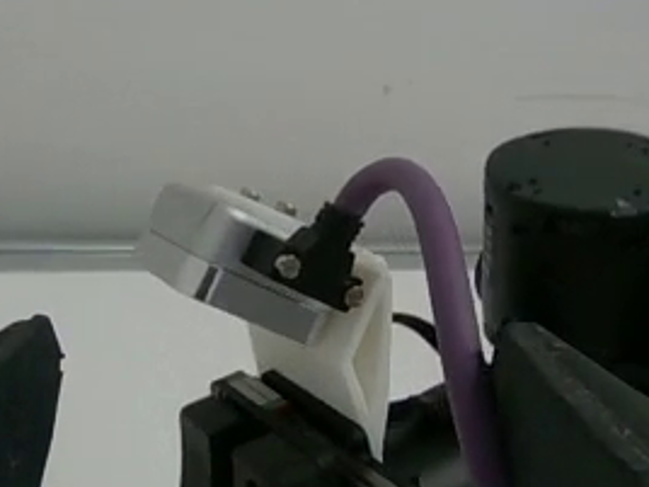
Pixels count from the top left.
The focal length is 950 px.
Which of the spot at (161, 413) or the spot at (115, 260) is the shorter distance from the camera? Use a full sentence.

Weighing the spot at (161, 413) against the spot at (115, 260) for camera distance, the nearer is the spot at (161, 413).

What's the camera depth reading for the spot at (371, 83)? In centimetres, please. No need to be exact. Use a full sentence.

From the look of it, the spot at (371, 83) is 82 centimeters from the camera.

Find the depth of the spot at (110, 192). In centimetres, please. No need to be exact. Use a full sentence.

The estimated depth of the spot at (110, 192) from the camera is 80 centimeters.

